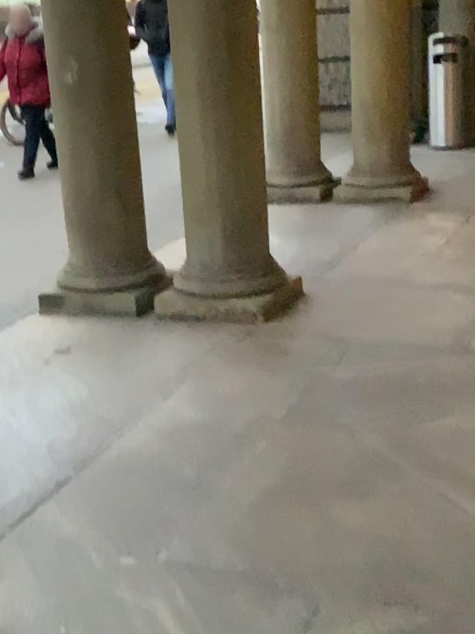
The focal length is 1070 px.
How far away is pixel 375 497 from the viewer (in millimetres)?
3220

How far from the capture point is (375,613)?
2.61 meters

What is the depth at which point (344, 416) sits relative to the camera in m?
3.86

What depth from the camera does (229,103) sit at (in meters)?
4.87

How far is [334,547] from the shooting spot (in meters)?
2.94

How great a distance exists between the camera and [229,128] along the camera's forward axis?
4897mm

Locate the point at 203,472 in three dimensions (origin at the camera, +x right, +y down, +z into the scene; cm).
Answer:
(-11, 50, 348)

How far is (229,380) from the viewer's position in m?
4.29

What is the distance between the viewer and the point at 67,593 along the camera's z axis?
278cm

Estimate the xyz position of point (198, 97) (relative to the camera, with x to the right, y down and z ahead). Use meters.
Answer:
(-0.18, -1.00, 4.91)

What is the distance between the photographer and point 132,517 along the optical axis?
3.19 m
